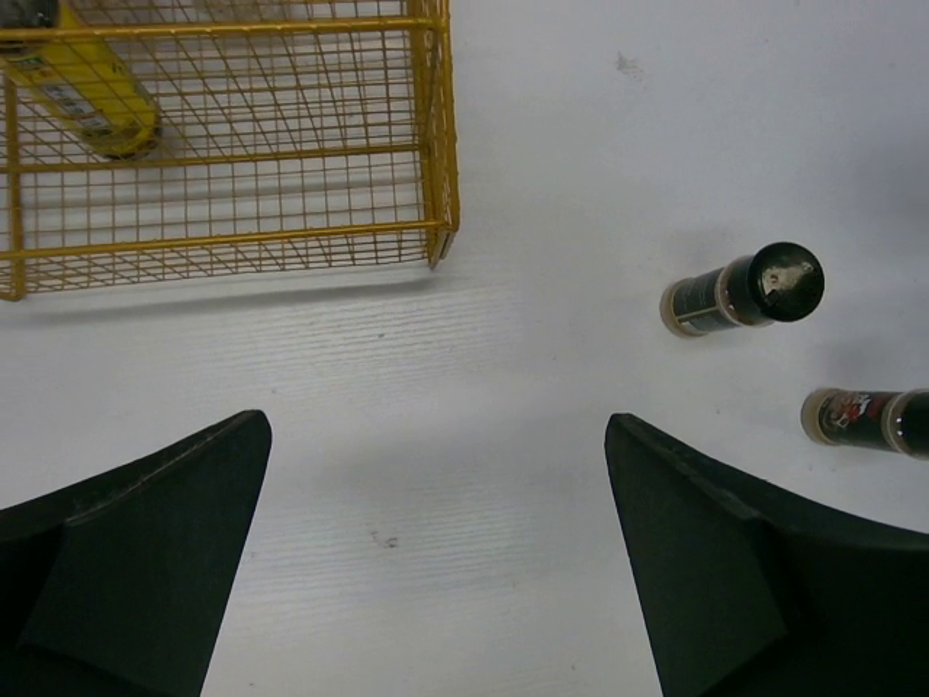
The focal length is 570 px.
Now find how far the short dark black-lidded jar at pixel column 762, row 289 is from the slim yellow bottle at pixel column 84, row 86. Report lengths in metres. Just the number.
0.325

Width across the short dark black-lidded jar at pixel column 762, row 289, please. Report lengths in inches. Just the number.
1.4

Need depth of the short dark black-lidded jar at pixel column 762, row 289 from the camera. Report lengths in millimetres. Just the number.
278

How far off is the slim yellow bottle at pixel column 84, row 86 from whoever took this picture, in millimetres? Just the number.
242

